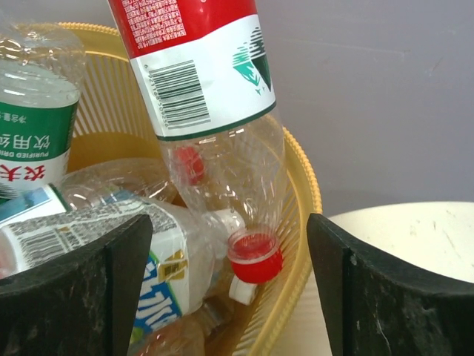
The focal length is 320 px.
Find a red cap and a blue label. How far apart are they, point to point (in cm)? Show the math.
Red cap: pixel (254, 254), depth ≈ 16.7 cm
Blue label: pixel (158, 305), depth ≈ 15.3 cm
Difference in the image plane ≈ 5.1 cm
Depth difference = 16.7 - 15.3 = 1.4 cm
Straight-line distance = √(difference in the image plane² + depth difference²) = √(5.1² + 1.4²) = 5.3 cm
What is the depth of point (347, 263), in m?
0.09
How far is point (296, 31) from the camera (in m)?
0.22
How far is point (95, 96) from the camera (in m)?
0.26
